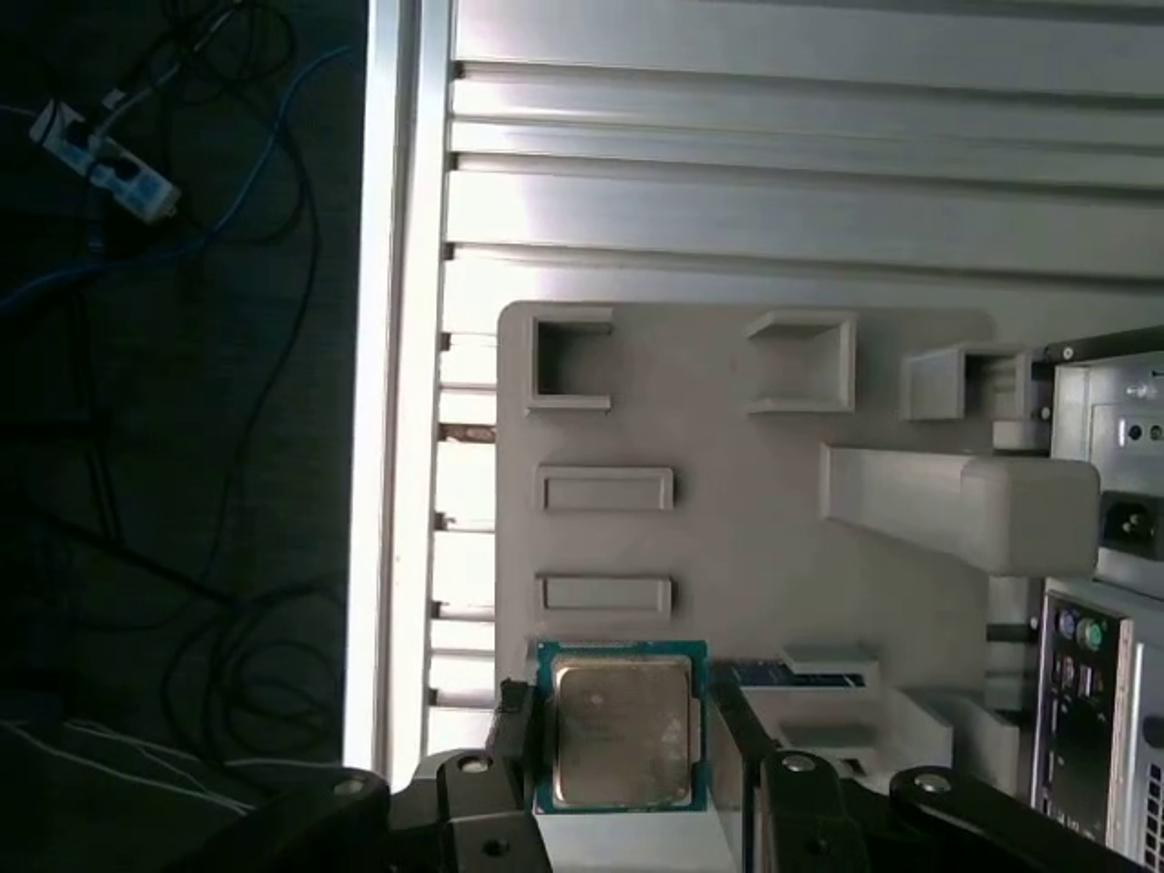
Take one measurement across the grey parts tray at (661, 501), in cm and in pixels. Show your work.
Real span: about 15.3 cm
Edge pixels: (739, 656), (746, 305)
Span in the image = sqrt((746 - 739)^2 + (656 - 305)^2) = 351 px
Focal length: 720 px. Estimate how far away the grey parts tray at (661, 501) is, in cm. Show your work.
Distance from the camera = focal length * real span / span in the image = 720 * 15.3 / 351 = 31.4 cm
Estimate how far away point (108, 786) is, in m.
1.176
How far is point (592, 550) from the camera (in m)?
0.312
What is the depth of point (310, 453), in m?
1.152
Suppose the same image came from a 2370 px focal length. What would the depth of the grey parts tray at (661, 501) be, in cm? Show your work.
Distance from the camera = focal length * real span / span in the image = 2370 * 15.3 / 351 = 103.3 cm
